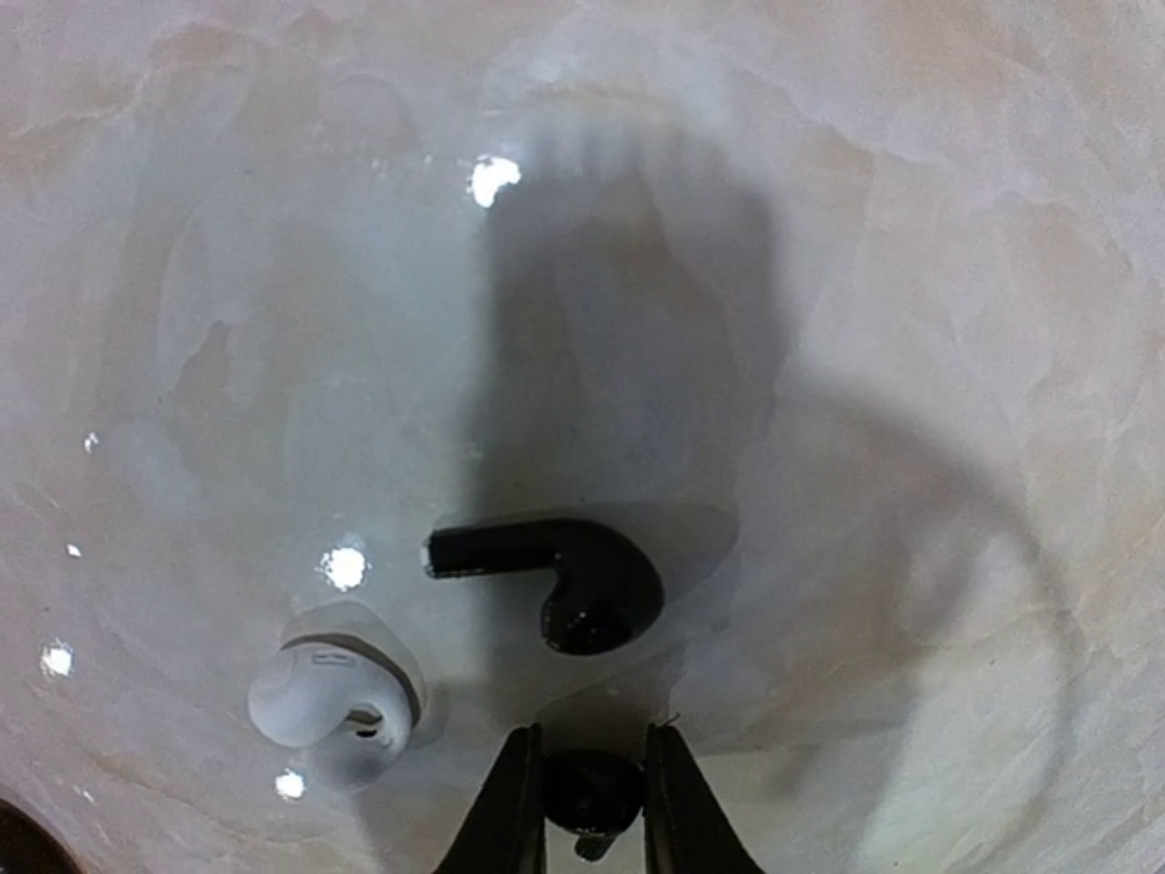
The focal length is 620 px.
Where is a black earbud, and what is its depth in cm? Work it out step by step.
Location: (605, 601)
Endpoints: (477, 526), (648, 628)
Size in pixels = √((648 − 477)² + (628 − 526)²) = 199 px
Physical size ≈ 2.6 cm
Distance from the camera = focal length × physical size / size in pixels = 620 × 2.6 / 199 = 8.1 cm
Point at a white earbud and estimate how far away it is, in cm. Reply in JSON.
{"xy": [321, 700], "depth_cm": 7.9}
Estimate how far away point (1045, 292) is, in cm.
7.7
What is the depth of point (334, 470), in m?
0.080
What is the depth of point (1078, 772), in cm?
11.4
